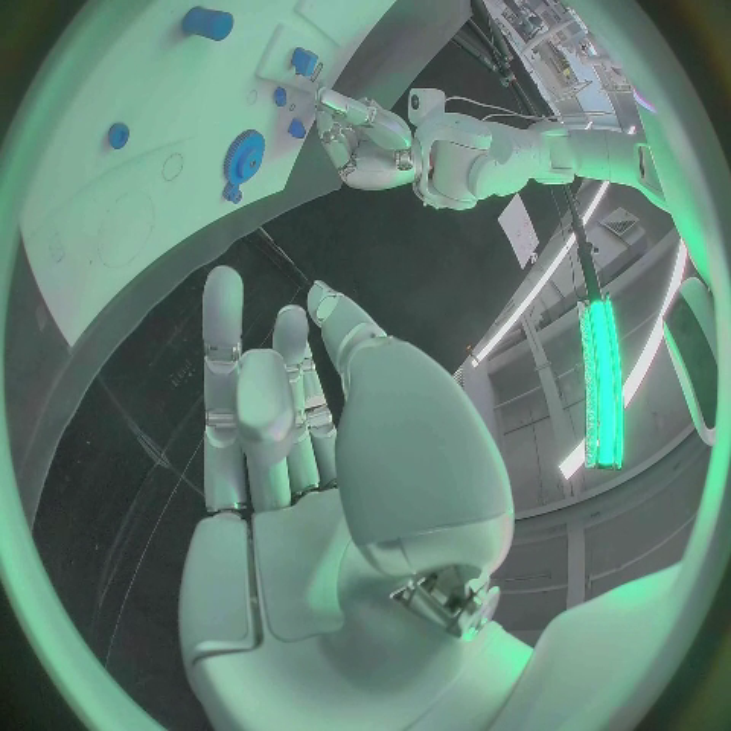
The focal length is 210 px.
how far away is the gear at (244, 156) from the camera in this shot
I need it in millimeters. 169
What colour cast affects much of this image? Much of the image has a green tint.
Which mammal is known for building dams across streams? The beaver
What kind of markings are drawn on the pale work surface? Thin circular outlines
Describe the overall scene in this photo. A pale robotic hand with jointed fingers fills the foreground, while another robotic hand and arm reach towards a light-coloured work surface with several blue parts on it. The floor is dark, and bright strip lights and equipment can be seen in the background.
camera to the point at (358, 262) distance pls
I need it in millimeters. 988
